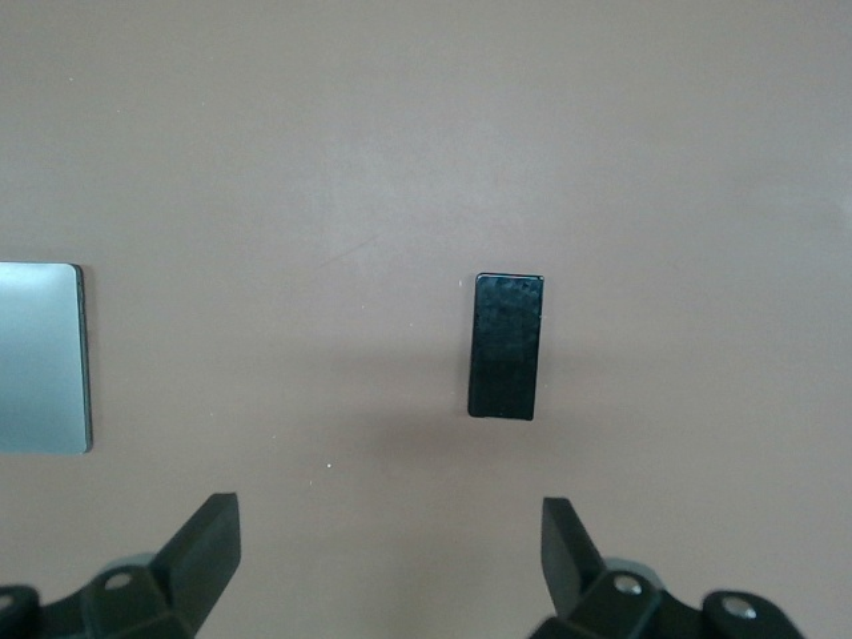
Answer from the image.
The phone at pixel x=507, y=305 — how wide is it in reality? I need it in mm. About 72 millimeters
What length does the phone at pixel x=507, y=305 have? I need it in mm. About 155 millimeters
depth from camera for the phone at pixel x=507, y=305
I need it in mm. About 551 millimeters
